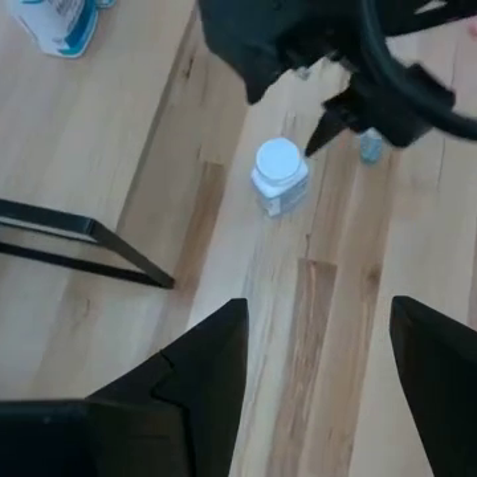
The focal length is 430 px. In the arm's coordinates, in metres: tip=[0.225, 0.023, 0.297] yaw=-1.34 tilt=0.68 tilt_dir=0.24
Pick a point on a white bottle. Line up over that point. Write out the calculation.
White bottle: pixel (280, 174)
Where the gripper would land: (295, 371)
Error right in the image ≈ -0.013 m
Error up in the image ≈ 0.160 m
Image right, in the arm's axes = (cos(yaw), sin(yaw)) = (cos(-1.34), sin(-1.34)) = (0.229, -0.973)
Image up, in the arm's axes = (-sin(yaw), cos(yaw)) = (0.973, 0.229)
Move = error right * image right + error up * image up = -0.013 * (0.229, -0.973) + 0.160 * (0.973, 0.229) = (0.153, 0.049) m
Goal = tip + move = (0.225, 0.023) + (0.153, 0.049) = (0.378, 0.072) m
Distance to move = sqrt(0.153^2 + 0.049^2) = 0.161 m
Lined up to begin with (within 0.02 m)? 0.161 >= 0.02, so no
